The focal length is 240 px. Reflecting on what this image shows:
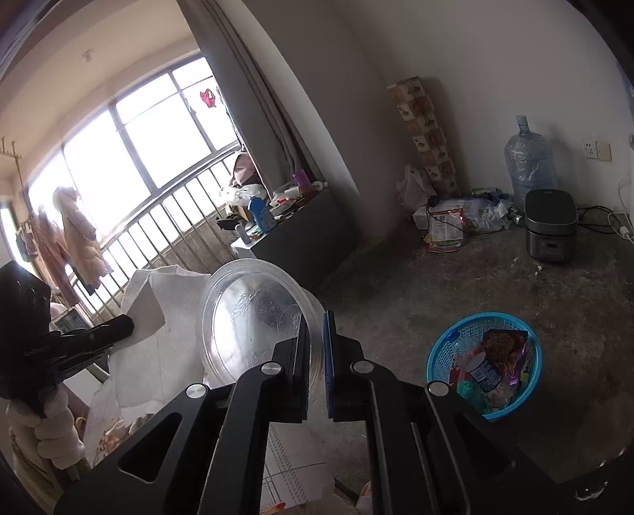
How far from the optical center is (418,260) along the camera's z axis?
109.1 centimetres

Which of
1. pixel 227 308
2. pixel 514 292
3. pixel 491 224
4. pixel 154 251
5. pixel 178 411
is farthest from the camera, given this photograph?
pixel 154 251

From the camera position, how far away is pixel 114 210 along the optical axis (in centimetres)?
188.0

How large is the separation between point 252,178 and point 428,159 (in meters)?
1.186

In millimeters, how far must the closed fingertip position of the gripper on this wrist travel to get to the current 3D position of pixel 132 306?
158

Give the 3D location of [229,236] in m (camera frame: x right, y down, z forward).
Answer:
(-0.886, -0.268, 2.430)

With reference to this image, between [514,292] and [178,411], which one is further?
[514,292]

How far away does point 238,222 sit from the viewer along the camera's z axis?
189.3 centimetres

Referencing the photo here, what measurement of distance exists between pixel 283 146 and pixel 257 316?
4.934 ft

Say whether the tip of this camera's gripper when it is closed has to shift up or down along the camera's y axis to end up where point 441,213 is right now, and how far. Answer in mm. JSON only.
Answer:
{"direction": "up", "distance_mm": 283}

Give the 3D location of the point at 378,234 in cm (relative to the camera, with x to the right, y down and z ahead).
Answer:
(38.2, -16.5, 141.8)

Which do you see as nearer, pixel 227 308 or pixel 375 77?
pixel 227 308

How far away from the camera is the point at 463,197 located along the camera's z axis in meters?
1.151

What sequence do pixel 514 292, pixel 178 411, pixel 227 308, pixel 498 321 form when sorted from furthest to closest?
pixel 514 292 → pixel 498 321 → pixel 227 308 → pixel 178 411

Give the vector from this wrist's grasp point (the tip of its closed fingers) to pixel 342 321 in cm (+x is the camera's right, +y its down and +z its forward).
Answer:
(12.2, 21.7, 90.4)

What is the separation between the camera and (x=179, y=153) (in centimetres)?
215.3

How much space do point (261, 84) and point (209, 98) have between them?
802 mm

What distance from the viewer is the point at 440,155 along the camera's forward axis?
116.7cm

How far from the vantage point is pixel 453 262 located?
94.7cm

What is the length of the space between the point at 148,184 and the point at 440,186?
2646mm

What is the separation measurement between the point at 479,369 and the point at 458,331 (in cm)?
10.8

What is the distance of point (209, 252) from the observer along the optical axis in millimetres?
2369

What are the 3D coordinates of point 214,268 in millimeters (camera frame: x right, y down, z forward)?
(-1050, 67, 2425)

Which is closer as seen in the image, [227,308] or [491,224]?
[227,308]

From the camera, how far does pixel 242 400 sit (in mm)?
65

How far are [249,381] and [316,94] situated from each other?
4.442 feet

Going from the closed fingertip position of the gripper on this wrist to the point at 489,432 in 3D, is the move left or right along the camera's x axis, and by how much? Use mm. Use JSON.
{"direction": "right", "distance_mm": 48}
